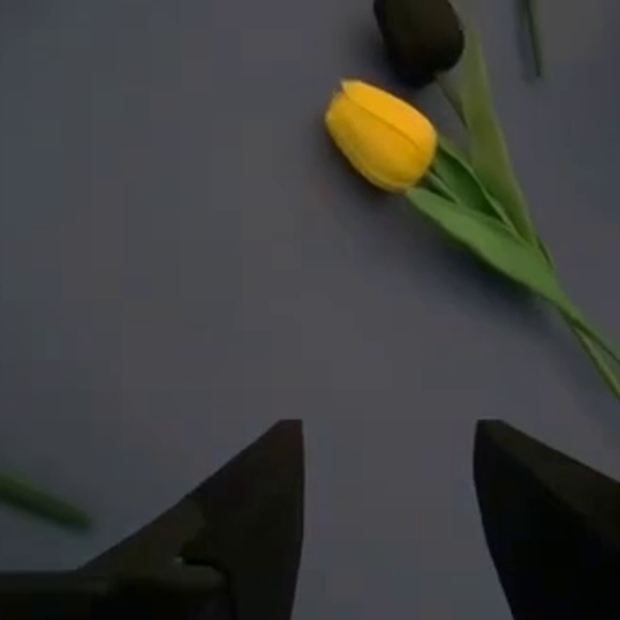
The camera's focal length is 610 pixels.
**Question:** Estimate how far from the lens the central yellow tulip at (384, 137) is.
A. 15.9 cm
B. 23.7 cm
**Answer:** B

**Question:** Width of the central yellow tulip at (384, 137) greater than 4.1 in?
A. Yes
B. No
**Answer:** B

